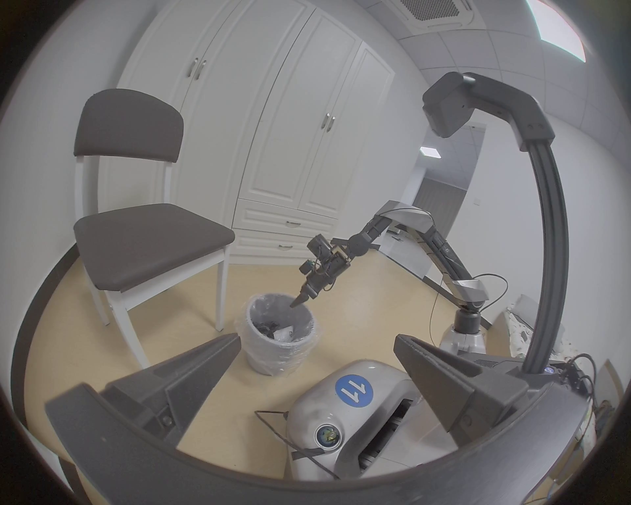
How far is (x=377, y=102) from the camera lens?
3.209 feet

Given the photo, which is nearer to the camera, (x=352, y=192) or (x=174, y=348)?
(x=174, y=348)

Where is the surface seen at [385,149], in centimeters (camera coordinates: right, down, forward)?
(90.8, -134.3, 191.1)

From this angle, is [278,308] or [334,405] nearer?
[334,405]

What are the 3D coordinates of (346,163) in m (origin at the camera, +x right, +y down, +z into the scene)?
(0.226, -0.649, 1.139)

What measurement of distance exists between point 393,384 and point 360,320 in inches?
25.96

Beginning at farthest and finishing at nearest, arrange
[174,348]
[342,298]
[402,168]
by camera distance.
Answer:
[402,168], [342,298], [174,348]

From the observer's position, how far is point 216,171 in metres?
0.758

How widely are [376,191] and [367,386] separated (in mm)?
2303

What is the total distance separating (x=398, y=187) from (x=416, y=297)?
1712 millimetres

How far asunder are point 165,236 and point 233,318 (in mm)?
512

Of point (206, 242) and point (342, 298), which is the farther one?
point (342, 298)

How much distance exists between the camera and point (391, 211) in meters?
0.425

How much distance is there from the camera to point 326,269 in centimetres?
45.3

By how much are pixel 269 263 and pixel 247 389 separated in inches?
34.69

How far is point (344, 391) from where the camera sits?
0.329m

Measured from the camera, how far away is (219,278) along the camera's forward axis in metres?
0.524

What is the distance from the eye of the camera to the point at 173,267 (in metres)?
0.283

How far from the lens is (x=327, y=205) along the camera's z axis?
1237mm

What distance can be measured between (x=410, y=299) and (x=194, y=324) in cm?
174.2

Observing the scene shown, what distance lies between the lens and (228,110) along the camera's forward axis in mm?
631

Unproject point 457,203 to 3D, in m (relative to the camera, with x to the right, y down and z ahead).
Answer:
(4.558, -1.588, 4.368)

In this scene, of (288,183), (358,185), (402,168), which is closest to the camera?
(288,183)
